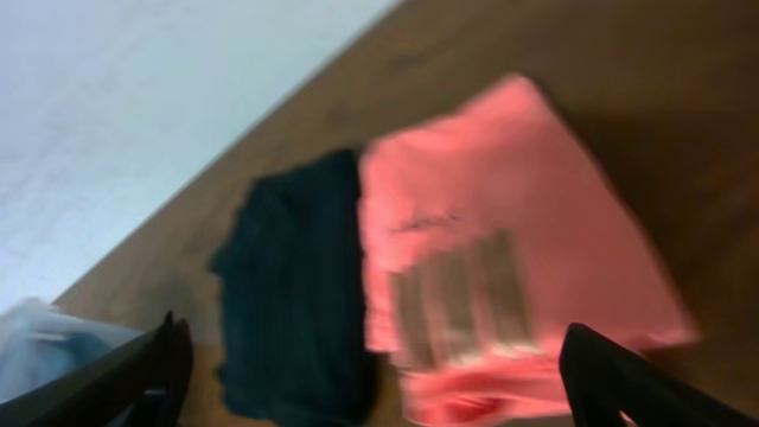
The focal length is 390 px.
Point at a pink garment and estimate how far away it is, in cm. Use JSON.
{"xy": [483, 173], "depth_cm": 20.3}
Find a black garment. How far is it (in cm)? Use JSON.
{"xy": [297, 373], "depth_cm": 26.0}
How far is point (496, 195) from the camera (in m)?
0.193
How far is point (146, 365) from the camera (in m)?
0.078
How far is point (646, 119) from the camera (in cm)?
19.6
